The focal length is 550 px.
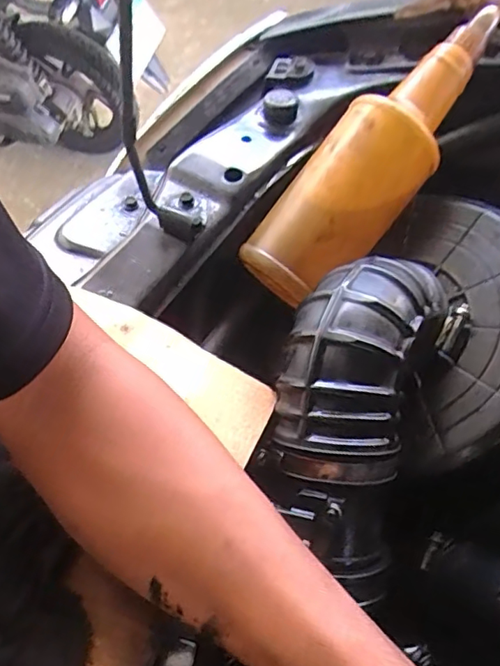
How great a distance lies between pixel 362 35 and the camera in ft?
1.766

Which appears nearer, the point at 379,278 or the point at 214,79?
the point at 379,278

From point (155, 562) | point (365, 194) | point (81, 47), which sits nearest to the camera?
point (155, 562)

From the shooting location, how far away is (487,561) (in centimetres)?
38.8

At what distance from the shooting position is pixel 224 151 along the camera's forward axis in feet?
1.630

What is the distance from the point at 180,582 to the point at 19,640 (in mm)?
93

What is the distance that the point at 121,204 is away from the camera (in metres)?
0.489

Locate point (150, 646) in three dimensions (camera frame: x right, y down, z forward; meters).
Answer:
(-0.052, 0.163, 0.268)

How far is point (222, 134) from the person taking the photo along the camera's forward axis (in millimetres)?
504

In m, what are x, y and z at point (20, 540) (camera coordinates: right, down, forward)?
(-0.126, 0.113, 0.284)

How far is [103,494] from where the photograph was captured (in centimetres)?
25.4

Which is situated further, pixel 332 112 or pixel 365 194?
pixel 332 112

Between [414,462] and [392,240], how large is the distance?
199mm

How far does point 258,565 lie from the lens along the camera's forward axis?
23.4 cm

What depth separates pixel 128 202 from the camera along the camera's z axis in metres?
0.490

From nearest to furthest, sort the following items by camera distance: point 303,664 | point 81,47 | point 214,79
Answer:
1. point 303,664
2. point 214,79
3. point 81,47

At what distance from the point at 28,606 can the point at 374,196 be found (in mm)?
369

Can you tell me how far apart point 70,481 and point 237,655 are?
114mm

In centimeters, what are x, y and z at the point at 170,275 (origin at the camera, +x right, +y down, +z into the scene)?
(-6.2, -4.3, 42.9)

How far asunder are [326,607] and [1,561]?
0.572 feet

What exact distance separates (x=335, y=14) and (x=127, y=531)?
0.499 metres

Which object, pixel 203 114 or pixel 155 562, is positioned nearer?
pixel 155 562

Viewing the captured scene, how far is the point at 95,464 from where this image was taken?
0.839 feet
